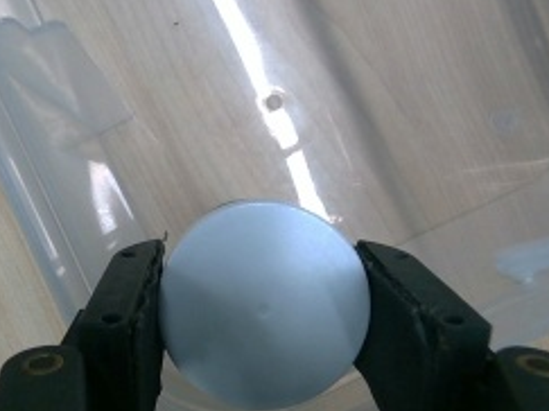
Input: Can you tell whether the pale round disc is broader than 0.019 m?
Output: yes
